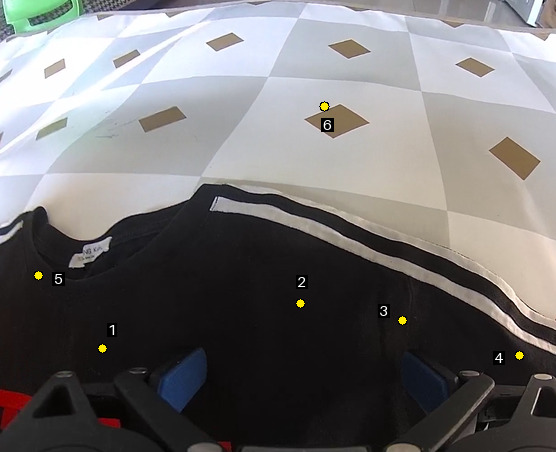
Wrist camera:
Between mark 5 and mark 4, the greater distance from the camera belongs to mark 5.
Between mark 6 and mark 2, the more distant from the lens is mark 6.
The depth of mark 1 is 16 cm.
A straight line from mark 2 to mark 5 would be 18 cm long.
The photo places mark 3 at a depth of 16 cm.
